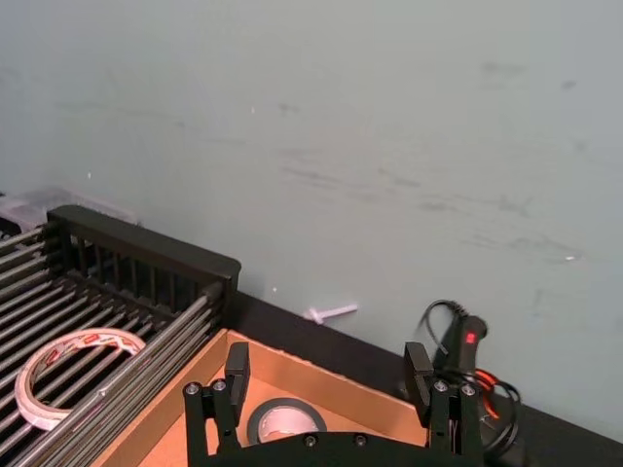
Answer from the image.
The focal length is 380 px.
distance from the surface at (x=89, y=64) to the surface at (x=374, y=430) is roughly four hundred ninety-seven millimetres
distance from the surface at (x=411, y=90) to the surface at (x=82, y=311) is roughly three hundred sixty-six millimetres
distance from the surface at (x=487, y=203) to the surface at (x=247, y=128) is roughly two hundred forty millimetres
The range from the camera to the surface at (x=247, y=128) is three hundred ninety-one millimetres.
From where the picture was taken, the surface at (x=82, y=311) is about three hundred sixty-nine millimetres away.
The distance from the camera to the surface at (x=487, y=203) comes out to three hundred twenty-seven millimetres.
The surface at (x=409, y=329) is at a depth of four hundred three millimetres.
